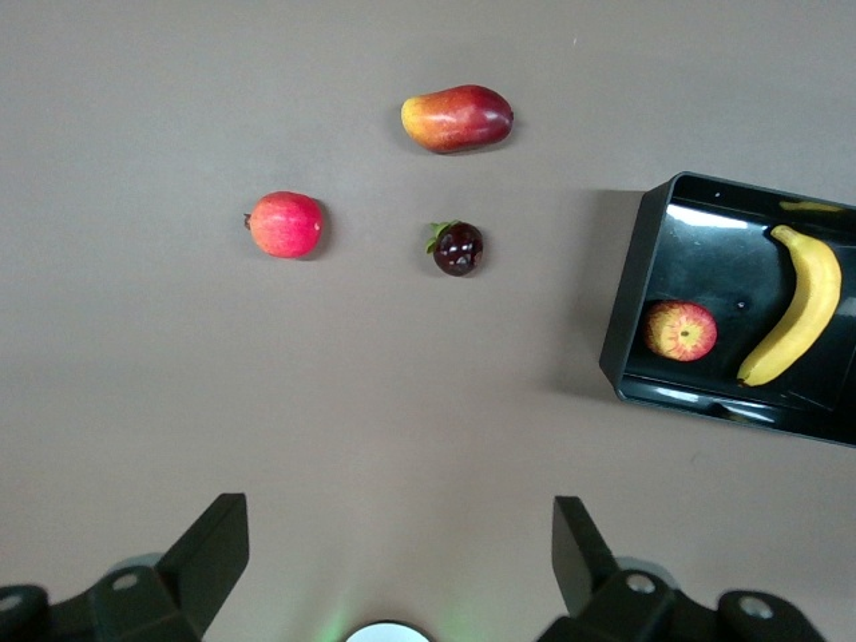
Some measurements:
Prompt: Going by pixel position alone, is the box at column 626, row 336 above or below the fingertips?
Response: above

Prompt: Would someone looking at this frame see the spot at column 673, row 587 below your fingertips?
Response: yes

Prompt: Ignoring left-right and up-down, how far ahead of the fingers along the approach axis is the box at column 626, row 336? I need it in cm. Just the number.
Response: 38.9

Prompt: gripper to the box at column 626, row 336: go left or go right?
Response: right

